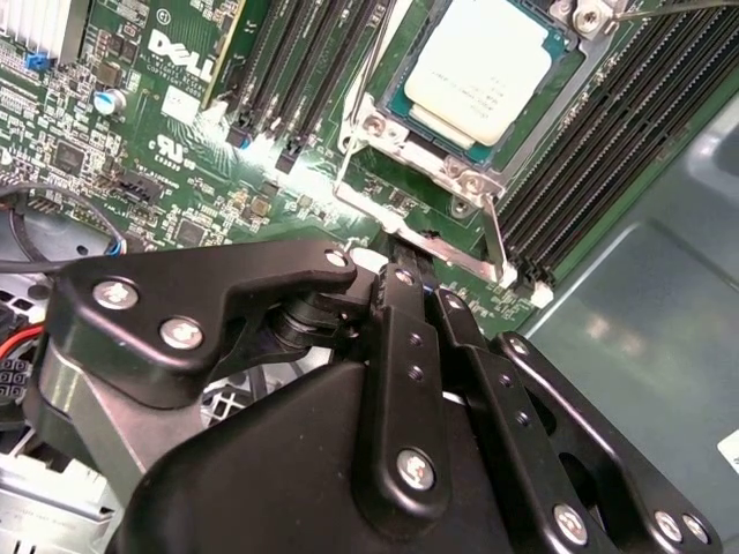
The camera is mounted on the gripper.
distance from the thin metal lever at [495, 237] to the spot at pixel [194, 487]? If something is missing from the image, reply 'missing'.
16.5 centimeters.
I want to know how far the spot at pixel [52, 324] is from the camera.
6.8 centimeters.
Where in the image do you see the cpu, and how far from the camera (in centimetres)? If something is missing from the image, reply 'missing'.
[491, 69], 16.5 centimeters
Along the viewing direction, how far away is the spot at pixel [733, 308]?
13.8 centimeters.
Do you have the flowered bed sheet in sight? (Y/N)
N.
